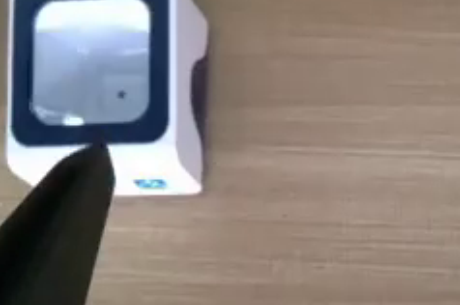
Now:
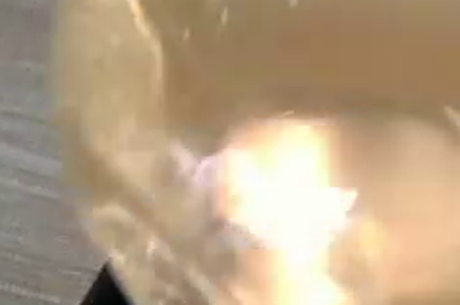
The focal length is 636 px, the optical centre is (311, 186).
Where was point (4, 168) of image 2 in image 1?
[443, 61]
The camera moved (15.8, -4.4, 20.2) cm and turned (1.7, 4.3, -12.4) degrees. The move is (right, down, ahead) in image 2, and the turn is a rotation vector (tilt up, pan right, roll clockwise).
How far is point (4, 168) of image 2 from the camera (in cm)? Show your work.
In image 1: (443, 61)
Lens distortion: small
Without the rotation = (443, 61) rotated by (-1.7, -4.3, 12.4) degrees = (415, 107)
Parallax in x = 415 - 4 = 411 px
Pixels from centre = 415 - 311 = 104 px
Depth = (focal length · move right - pixels from centre · move ahead) / parallax = (636 · 15.8 - 104 · 20.2) / 411 = (10048.8 - 2100.8) / 411 = 7948 / 411 = 19.3 cm
